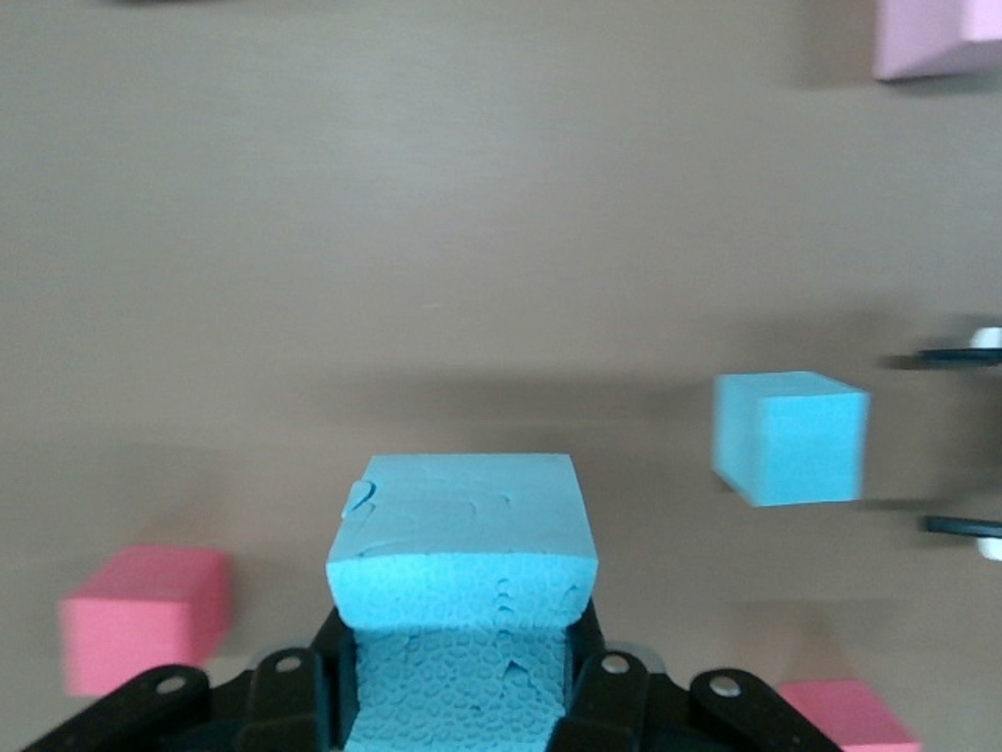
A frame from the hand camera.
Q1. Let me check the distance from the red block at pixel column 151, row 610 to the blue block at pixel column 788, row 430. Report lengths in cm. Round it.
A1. Around 35 cm

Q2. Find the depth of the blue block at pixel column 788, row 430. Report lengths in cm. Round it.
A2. Around 32 cm

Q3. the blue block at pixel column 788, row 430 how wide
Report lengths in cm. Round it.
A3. Around 9 cm

